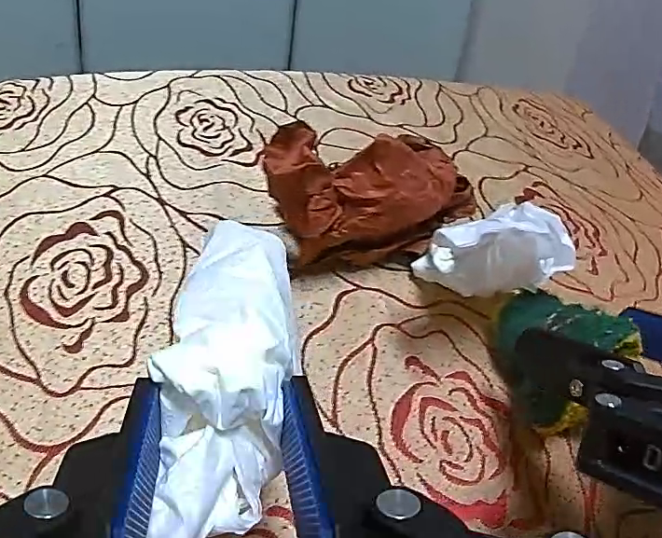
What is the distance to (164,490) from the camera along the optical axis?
0.340 feet

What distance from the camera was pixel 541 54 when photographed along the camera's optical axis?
0.92 metres

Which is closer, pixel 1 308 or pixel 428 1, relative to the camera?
pixel 1 308

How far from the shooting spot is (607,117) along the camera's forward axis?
3.218 ft

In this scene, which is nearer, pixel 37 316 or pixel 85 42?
pixel 37 316

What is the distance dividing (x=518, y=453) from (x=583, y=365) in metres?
0.05

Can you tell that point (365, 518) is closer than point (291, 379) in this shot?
Yes

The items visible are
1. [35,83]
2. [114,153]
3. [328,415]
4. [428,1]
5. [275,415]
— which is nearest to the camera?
[275,415]

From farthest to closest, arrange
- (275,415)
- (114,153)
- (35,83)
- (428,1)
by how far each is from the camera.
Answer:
(428,1) > (35,83) > (114,153) > (275,415)

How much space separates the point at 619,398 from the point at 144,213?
0.21m

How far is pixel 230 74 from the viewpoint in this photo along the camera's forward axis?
1.259 ft

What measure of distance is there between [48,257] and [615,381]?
221 millimetres

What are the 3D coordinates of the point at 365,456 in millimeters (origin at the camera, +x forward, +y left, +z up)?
(93, -6, -31)

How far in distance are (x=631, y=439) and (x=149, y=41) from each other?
90.3 centimetres

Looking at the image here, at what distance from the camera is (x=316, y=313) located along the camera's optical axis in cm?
23.3

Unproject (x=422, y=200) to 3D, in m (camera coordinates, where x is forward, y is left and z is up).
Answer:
(0.234, -0.038, 0.028)

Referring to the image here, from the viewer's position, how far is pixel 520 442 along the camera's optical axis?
0.20m

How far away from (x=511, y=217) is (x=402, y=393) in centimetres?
7.7

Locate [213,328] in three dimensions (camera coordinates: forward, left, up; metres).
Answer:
(0.122, 0.025, -0.013)

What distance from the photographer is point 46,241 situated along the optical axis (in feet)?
0.77

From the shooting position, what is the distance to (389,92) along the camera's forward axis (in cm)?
40.3

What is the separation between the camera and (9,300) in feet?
0.67
